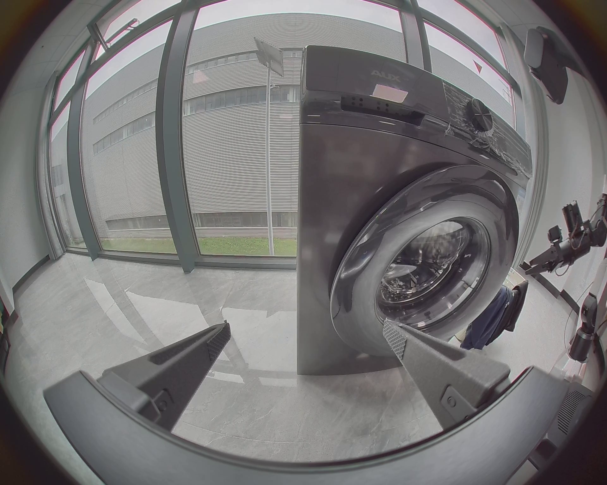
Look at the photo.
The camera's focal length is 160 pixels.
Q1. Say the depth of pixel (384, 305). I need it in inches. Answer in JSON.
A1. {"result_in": 15.5}

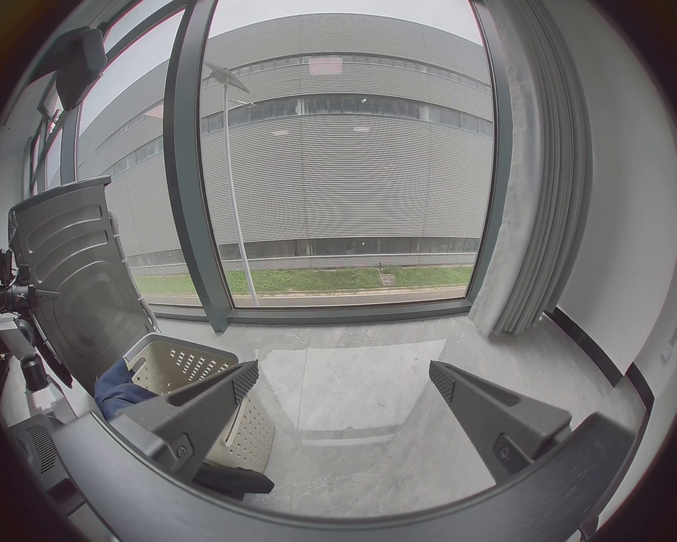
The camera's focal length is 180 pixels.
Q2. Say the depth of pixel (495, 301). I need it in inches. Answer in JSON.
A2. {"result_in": 27.7}

